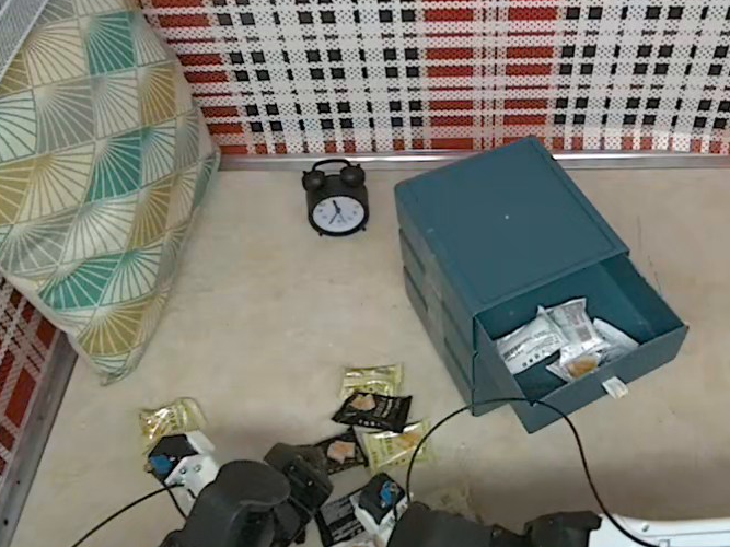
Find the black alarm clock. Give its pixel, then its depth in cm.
(339, 201), 111.1 cm
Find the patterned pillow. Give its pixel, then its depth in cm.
(83, 195), 87.3 cm
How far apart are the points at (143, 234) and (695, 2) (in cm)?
77.5
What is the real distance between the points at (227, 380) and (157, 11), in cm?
50.6
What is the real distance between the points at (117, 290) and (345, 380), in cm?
29.0
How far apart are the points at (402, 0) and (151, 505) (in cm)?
70.3
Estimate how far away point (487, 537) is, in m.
0.602
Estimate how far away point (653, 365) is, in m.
0.837
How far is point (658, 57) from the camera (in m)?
1.168
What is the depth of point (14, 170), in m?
0.797
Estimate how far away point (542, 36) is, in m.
1.129
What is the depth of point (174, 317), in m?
1.057
